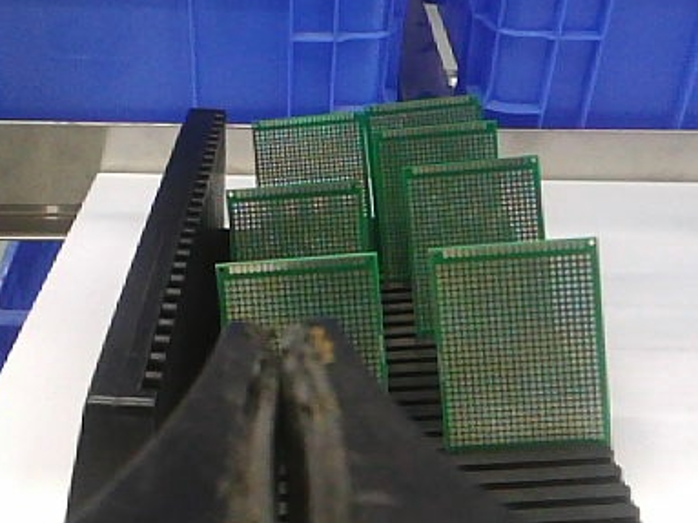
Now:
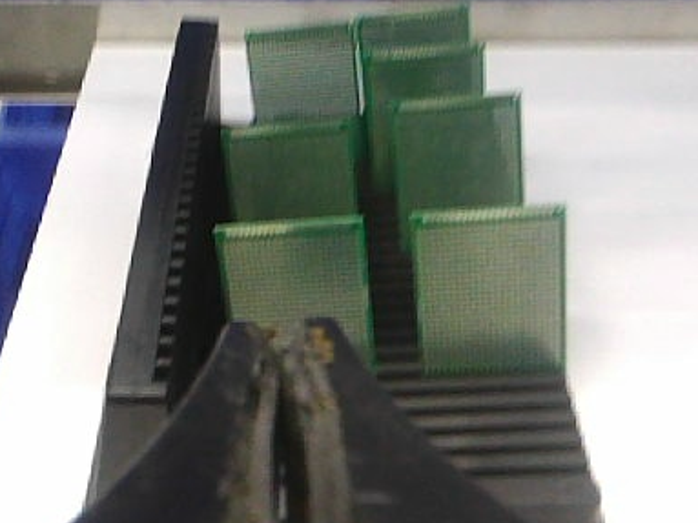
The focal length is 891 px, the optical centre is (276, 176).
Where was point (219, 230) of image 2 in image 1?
[221, 266]
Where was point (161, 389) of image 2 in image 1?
[150, 398]
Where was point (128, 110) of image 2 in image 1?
[126, 226]
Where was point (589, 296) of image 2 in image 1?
[628, 395]
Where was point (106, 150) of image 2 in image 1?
[101, 255]
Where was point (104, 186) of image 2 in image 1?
[96, 286]
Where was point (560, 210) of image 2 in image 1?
[590, 244]
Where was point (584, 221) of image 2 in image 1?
[613, 327]
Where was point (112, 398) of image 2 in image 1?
[89, 402]
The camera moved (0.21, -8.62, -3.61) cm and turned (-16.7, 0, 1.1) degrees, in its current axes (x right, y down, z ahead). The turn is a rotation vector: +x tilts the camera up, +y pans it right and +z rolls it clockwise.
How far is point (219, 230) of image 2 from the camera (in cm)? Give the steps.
In image 1: (221, 266)
Lens distortion: small
Without the rotation = (221, 266) rotated by (16.7, 0, -1.1) degrees = (220, 5)
Shift in y = 5 - 230 = -225 px
Pixels from centre = 5 - 176 = -171 px
Depth = (focal length * move down - pixels from centre * move ahead) / shift = (891 * (-8.62) - (-171) * (-3.61)) / (-225) = (-7680.42 - 617.31) / (-225) = -8297.73 / (-225) = 36.9 cm
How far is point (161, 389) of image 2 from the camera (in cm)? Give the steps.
In image 1: (150, 398)
Lens distortion: small
Without the rotation = (150, 398) rotated by (16.7, 0, -1.1) degrees = (155, 136)
Shift in y = 136 - 389 = -253 px
Pixels from centre = 136 - 176 = -40 px
Depth = (focal length * move down - pixels from centre * move ahead) / shift = (891 * (-8.62) - (-40) * (-3.61)) / (-253) = (-7680.42 - 144.4) / (-253) = -7824.82 / (-253) = 30.9 cm
